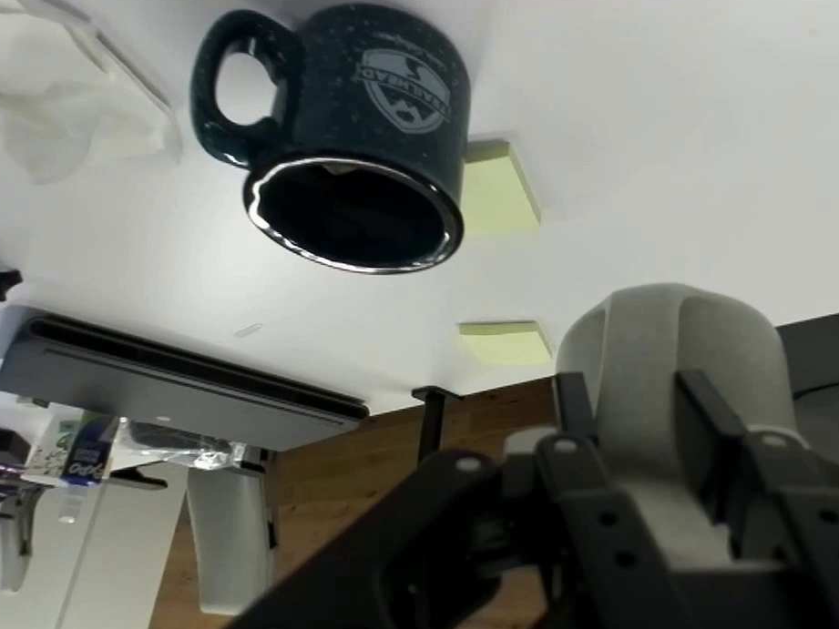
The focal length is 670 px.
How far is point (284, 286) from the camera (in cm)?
58.8
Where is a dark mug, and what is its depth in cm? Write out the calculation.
Pixel: (364, 103)
Edge pixels: (194, 130), (466, 143)
Size in pixels = √((466 − 194)² + (143 − 130)²) = 272 px
True size ≈ 11.9 cm
Distance = focal length × true size ÷ size in pixels = 670 × 11.9 ÷ 272 = 29.3 cm
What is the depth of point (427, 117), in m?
0.30
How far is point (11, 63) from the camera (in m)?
0.35
